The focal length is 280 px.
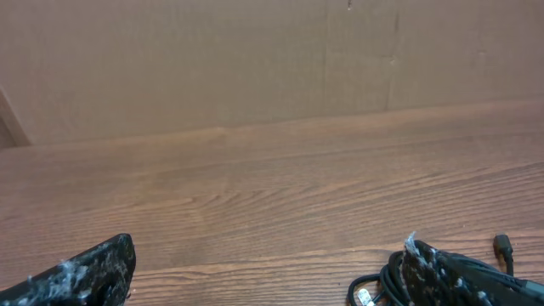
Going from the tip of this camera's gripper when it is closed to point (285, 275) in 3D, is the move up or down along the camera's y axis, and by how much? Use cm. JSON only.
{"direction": "down", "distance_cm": 9.1}

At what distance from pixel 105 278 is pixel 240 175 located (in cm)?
36.7

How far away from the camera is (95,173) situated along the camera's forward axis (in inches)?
19.32

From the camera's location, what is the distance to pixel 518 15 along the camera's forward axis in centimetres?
55.7

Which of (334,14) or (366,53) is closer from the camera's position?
(334,14)

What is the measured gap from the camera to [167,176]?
462 millimetres

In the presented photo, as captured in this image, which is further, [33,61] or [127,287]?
[33,61]

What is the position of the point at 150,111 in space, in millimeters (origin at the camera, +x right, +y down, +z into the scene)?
(-268, -91, 601)

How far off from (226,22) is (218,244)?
1.361 feet

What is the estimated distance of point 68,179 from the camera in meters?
0.481

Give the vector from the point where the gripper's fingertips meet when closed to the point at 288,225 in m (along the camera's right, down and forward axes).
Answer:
(0.020, 0.055, 0.245)

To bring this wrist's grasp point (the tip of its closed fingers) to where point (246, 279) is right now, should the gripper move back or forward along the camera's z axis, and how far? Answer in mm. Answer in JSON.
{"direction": "forward", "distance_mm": 184}

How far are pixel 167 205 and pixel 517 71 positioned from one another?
772mm

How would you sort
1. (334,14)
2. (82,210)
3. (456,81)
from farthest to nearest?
(456,81) > (334,14) > (82,210)

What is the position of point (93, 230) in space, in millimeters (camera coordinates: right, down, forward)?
(-235, 102, 360)

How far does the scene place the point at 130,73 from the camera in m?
0.562

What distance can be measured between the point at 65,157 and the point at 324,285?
566 mm

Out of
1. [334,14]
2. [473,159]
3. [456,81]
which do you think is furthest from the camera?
[456,81]

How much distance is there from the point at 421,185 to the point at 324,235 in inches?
6.70

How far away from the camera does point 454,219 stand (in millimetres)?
327

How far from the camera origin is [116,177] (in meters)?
0.473

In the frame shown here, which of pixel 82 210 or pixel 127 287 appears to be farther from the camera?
pixel 82 210

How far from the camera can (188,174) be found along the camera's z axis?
1.515 ft

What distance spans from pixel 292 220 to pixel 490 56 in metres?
0.585

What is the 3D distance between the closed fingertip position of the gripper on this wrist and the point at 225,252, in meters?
0.236

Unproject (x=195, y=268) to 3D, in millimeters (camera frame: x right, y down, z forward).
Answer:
(-83, 124, 297)

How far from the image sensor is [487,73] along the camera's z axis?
0.607 metres
